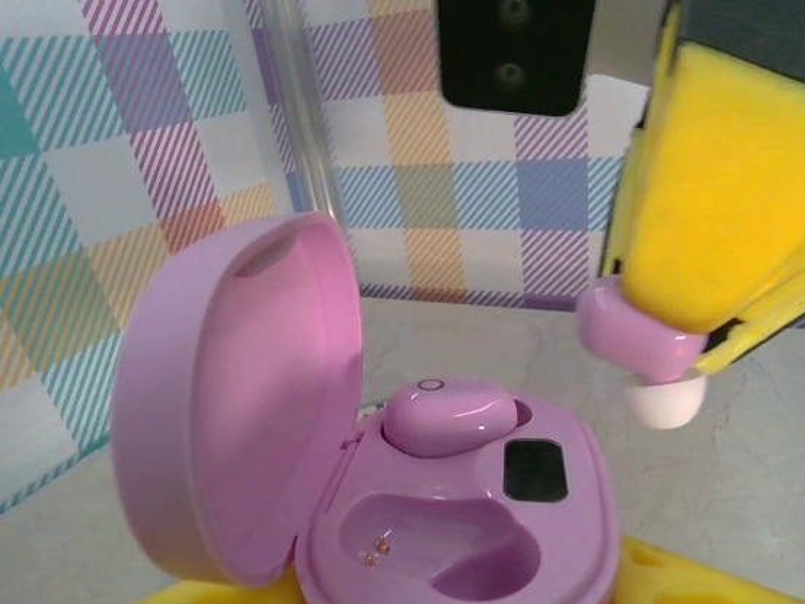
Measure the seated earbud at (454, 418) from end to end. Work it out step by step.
True span ≈ 2.0 cm
Opposite edges: (385, 418), (517, 418)
Span in the image = 517 − 385 = 132 px
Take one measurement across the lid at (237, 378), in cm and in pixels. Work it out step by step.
True span ≈ 3.8 cm
Opposite edges: (215, 580), (255, 221)
Span in the image = √((255 − 215)² + (580 − 221)²) = 361 px
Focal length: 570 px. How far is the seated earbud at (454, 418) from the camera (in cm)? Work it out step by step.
Depth = focal length × true span / span in the image = 570 × 2.0 / 132 = 8.6 cm
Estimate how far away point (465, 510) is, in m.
0.073
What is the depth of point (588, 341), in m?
0.095
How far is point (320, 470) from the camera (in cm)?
8.3
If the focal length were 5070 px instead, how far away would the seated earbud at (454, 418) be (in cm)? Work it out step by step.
Depth = focal length × true span / span in the image = 5070 × 2.0 / 132 = 76.8 cm
